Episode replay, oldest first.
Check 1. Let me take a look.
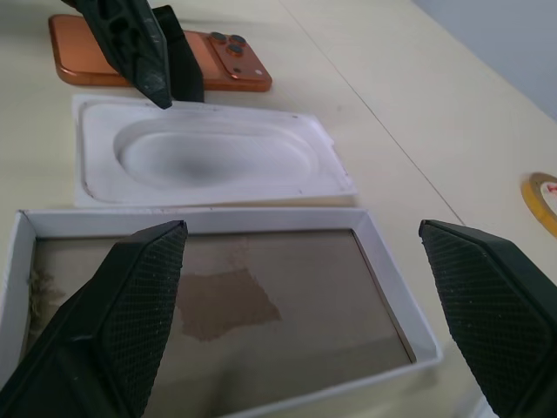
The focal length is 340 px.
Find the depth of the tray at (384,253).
around 20.3 centimetres
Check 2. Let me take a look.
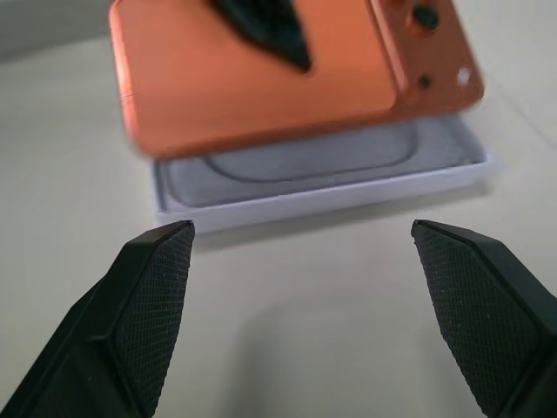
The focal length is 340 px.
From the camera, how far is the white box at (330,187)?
around 18.1 centimetres
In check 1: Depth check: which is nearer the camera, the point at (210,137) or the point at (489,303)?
the point at (489,303)
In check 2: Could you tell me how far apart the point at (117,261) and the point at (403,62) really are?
around 15.0 centimetres
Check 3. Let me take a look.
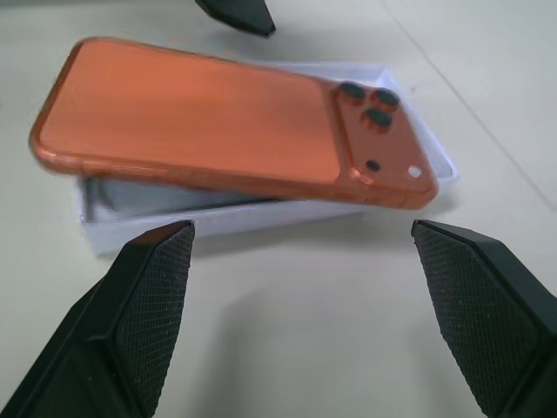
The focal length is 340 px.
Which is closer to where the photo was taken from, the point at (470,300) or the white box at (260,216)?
the point at (470,300)
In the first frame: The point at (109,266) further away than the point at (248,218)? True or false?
false
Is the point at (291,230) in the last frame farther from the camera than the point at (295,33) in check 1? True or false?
false
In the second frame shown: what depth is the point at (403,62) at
around 15.8 centimetres
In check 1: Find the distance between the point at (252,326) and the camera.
around 15.6 centimetres
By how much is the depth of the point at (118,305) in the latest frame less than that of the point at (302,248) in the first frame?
13.3 centimetres
